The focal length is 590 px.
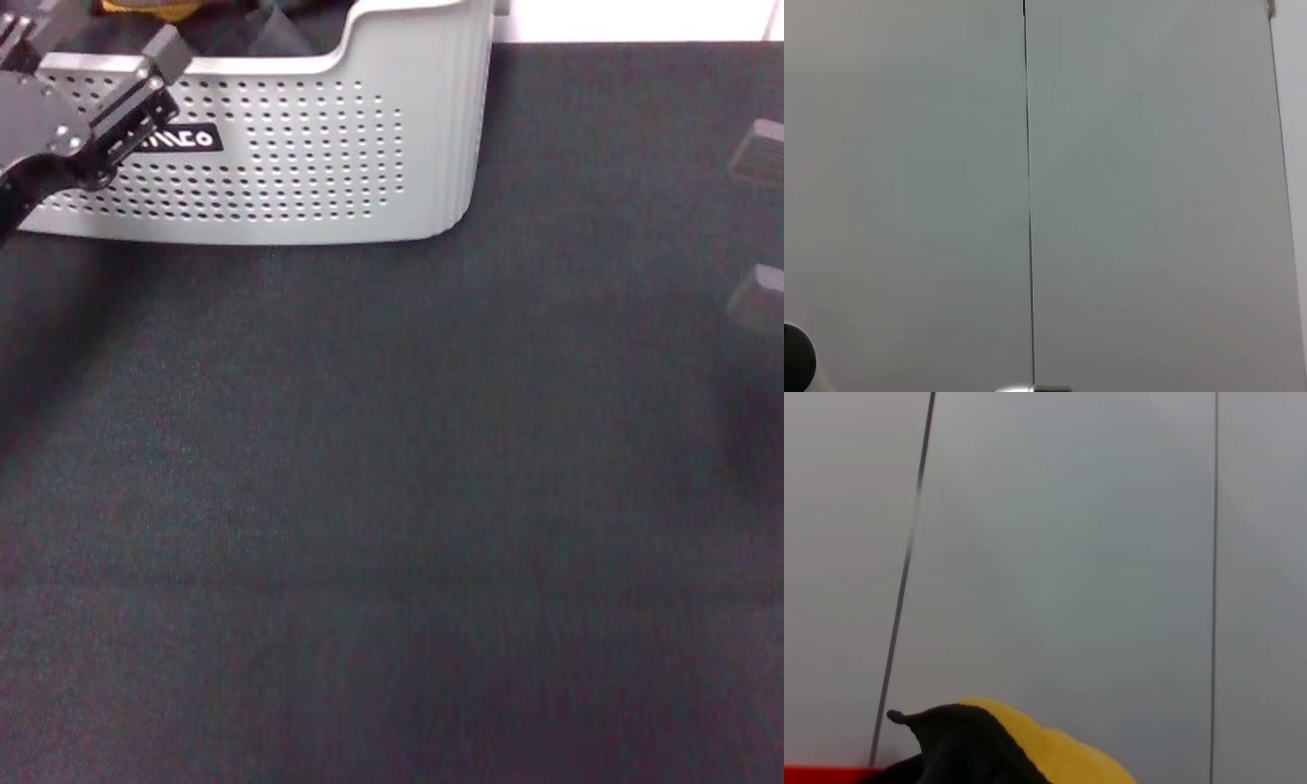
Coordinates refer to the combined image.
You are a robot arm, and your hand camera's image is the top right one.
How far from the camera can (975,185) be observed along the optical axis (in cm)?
81.0

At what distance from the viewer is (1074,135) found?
2.795 feet

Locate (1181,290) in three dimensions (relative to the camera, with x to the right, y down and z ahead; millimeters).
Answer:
(193, 134, 848)

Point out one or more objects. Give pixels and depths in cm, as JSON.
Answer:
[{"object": "pale panelled wall", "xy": [1029, 182], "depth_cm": 82.7}]

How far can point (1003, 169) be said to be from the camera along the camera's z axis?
2.696ft

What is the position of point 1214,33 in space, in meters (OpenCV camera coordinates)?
(0.262, -0.254, 0.927)

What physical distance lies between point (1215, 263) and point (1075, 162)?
25.0 cm

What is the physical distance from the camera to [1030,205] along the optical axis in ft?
2.696

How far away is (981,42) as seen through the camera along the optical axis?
33.25 inches

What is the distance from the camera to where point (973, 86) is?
2.728ft

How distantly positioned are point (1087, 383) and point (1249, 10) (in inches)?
24.67

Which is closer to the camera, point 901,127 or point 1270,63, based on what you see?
point 901,127

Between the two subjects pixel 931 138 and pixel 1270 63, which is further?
pixel 1270 63

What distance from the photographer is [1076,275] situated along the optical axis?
0.820 m

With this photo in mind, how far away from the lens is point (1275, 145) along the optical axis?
91.6 centimetres

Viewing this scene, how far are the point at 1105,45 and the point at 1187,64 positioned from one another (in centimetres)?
13.2

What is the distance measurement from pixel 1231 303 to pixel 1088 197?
255 millimetres
